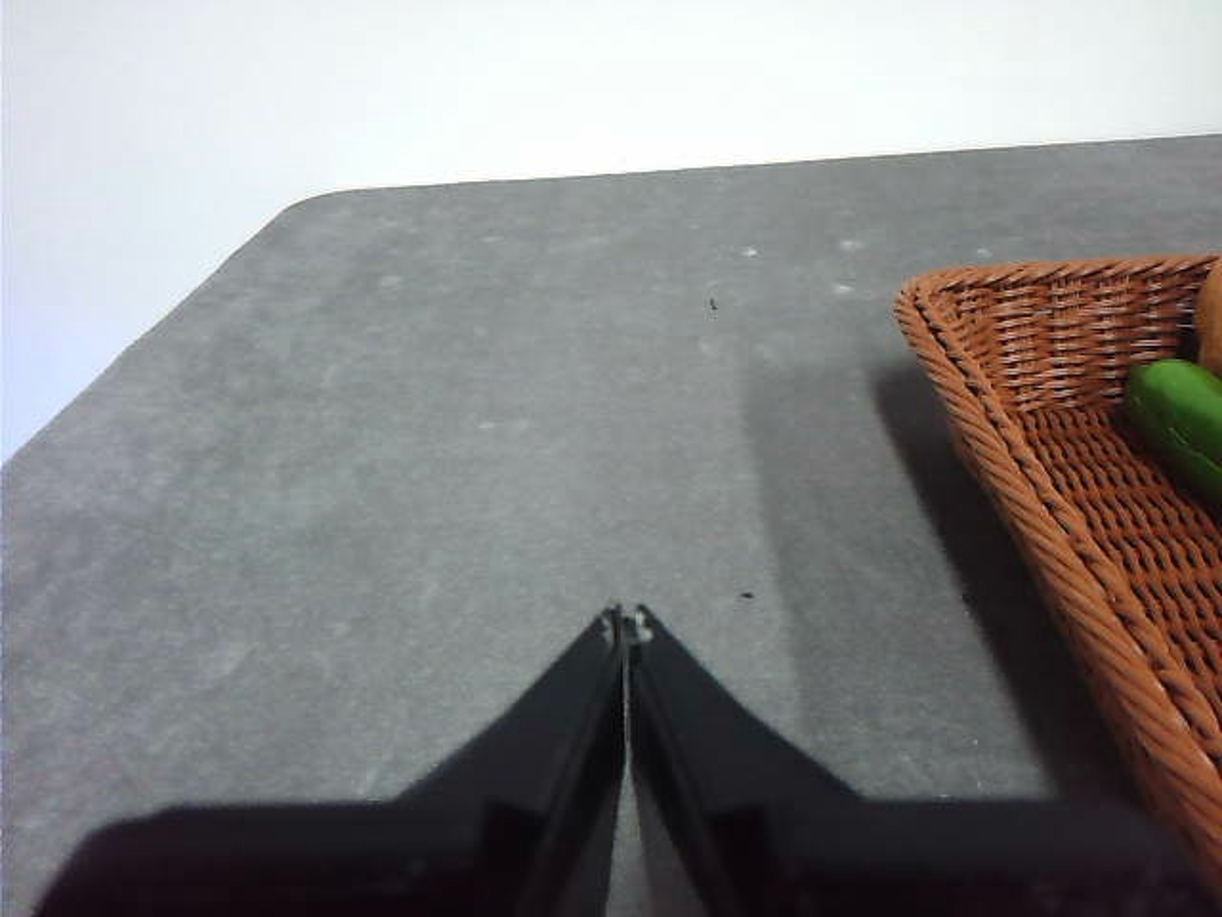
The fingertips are 4.4 inches off the tabletop.
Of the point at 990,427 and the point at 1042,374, the point at 990,427 is higher.
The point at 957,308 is 2.0 inches above the tabletop.
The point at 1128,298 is 1.9 inches above the tabletop.
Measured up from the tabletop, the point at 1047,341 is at 1.3 inches.
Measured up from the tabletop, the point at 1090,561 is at 2.4 inches.
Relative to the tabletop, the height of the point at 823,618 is 0.0 inches.
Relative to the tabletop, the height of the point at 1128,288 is 2.0 inches.
